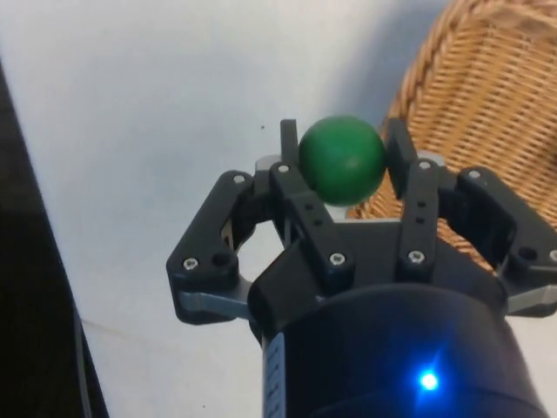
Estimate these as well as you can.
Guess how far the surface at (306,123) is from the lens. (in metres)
Close to 0.392 metres.
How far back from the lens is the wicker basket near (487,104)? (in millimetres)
Approximately 365 millimetres.
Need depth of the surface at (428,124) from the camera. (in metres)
Estimated at 0.375 metres.
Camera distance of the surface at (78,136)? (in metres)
It's roughly 0.406 metres from the lens.
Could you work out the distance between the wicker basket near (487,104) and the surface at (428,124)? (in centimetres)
Best guess: 4.0 centimetres.
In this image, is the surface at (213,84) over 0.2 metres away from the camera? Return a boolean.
True
